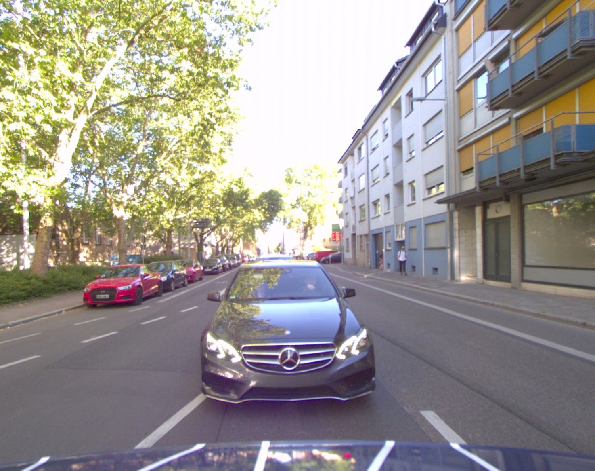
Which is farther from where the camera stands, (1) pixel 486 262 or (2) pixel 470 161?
(2) pixel 470 161

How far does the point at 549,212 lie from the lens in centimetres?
1364

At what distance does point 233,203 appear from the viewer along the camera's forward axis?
38.7 metres

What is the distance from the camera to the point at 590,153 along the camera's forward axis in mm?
9840

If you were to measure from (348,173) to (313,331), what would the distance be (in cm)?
3945

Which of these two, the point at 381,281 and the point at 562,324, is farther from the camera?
the point at 381,281

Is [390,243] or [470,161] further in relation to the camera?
[390,243]

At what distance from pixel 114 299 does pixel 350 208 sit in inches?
1289

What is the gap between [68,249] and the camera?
41.1m

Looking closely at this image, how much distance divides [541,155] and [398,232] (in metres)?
15.8

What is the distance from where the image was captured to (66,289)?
14644 millimetres

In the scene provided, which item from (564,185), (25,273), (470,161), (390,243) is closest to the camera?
(564,185)

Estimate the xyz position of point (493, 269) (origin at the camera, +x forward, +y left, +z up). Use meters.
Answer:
(15.18, -7.61, -1.39)

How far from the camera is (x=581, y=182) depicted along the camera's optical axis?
442 inches

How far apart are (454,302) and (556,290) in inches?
112

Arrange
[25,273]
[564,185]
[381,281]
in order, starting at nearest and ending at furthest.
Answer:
[564,185] < [25,273] < [381,281]

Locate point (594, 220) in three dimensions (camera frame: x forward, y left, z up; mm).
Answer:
(13767, -10200, 449)

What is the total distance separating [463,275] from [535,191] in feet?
18.9

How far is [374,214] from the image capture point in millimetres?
32535

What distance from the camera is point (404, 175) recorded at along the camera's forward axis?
80.9 feet

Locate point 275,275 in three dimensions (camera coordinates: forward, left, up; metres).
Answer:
(5.33, 0.35, -0.60)

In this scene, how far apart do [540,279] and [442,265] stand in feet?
22.1

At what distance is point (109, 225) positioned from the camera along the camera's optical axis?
4492 cm
